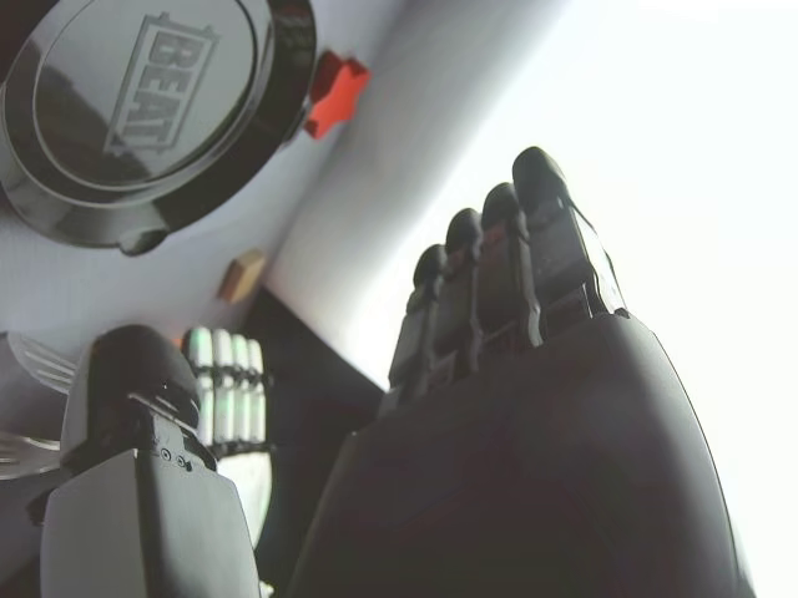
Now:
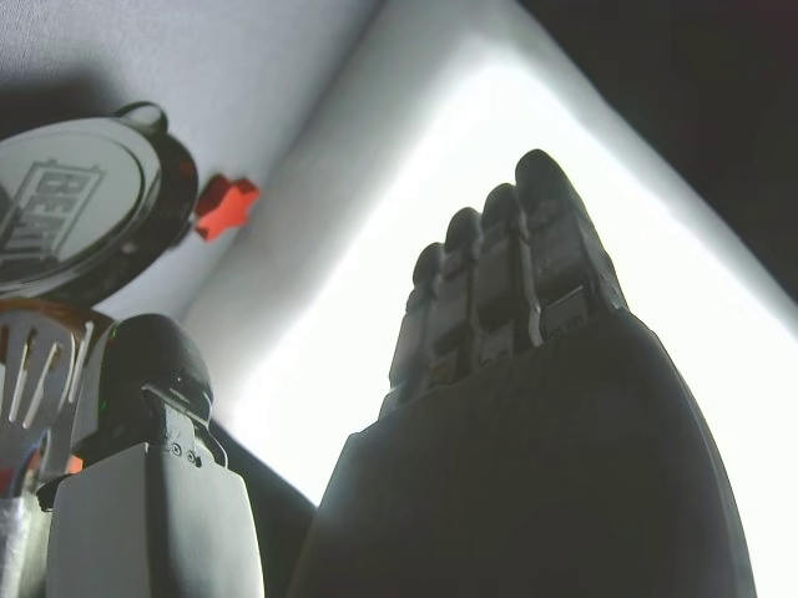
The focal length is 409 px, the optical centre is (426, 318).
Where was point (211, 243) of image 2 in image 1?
[318, 142]
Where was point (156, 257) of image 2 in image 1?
[271, 154]
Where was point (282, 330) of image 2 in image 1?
[389, 244]
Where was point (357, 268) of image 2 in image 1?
[475, 166]
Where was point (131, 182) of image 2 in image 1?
[242, 52]
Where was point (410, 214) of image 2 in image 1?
[546, 91]
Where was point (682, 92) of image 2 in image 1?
out of view
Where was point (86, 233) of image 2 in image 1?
[201, 123]
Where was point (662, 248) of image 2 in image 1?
out of view
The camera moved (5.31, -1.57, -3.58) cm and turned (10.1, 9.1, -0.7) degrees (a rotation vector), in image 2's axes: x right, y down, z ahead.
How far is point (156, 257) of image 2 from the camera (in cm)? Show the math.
In image 1: (271, 154)
Lens distortion: small
Without the rotation = (271, 154) rotated by (-10.1, -9.1, 0.7) degrees = (204, 222)
Shift in x = 204 − 156 = 48 px
Pixels from centre = 204 − 426 = -222 px
Depth = (focal length × move right − pixels from centre × move ahead) / shift = (409 × 5.31 − (-222) × (-3.58)) / 48 = (2171.79 − 794.76) / 48 = 1377.03 / 48 = 28.7 cm
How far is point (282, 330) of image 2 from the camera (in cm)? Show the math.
In image 1: (389, 244)
Lens distortion: small
Without the rotation = (389, 244) rotated by (-10.1, -9.1, 0.7) degrees = (323, 315)
Shift in x = 323 − 282 = 41 px
Pixels from centre = 323 − 426 = -103 px
Depth = (focal length × move right − pixels from centre × move ahead) / shift = (409 × 5.31 − (-103) × (-3.58)) / 41 = (2171.79 − 368.74) / 41 = 1803.05 / 41 = 44.0 cm
